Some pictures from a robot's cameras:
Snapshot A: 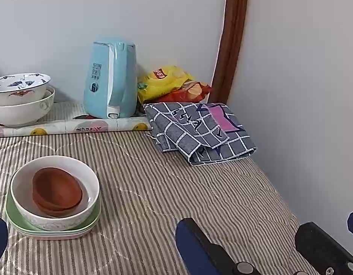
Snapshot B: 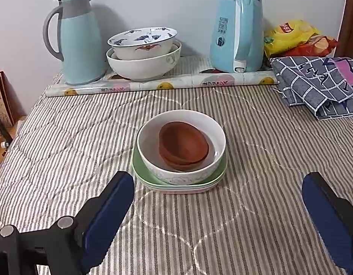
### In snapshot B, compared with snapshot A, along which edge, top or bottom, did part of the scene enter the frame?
bottom

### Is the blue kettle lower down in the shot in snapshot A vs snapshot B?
yes

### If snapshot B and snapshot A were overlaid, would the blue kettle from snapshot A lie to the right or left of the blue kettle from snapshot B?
left

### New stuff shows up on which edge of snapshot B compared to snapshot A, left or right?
left

